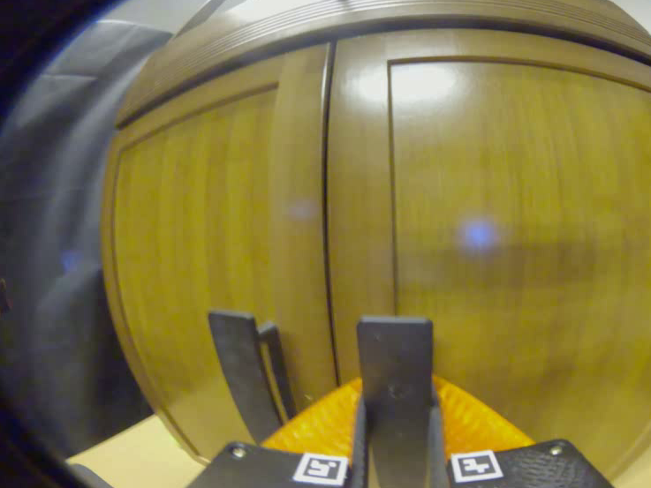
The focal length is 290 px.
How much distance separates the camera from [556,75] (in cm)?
10.3

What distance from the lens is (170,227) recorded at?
21.0 cm

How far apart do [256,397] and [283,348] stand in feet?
0.13

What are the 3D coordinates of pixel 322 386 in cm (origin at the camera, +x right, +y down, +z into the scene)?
(-0.6, 9.7, 15.2)

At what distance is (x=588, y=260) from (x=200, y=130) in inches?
11.25

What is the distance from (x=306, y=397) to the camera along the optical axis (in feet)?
0.51

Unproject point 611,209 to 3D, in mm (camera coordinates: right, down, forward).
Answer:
(158, -28, 98)

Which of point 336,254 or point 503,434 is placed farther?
point 336,254

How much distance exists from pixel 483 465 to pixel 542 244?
0.411 feet

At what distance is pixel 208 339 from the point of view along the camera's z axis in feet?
0.67

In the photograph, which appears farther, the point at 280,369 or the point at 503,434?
the point at 280,369

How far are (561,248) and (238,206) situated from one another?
0.20 meters

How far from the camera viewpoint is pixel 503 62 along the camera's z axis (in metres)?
0.12

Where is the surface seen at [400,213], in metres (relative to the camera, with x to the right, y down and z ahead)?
(0.038, -0.018, 0.142)

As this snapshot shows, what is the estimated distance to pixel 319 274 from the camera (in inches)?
6.07

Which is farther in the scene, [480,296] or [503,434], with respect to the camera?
[480,296]

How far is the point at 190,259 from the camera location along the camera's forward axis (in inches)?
8.01

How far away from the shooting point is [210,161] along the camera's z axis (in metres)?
0.19

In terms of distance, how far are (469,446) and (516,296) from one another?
9.5cm

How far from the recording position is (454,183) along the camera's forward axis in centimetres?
13.2

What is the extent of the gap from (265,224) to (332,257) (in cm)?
5.3
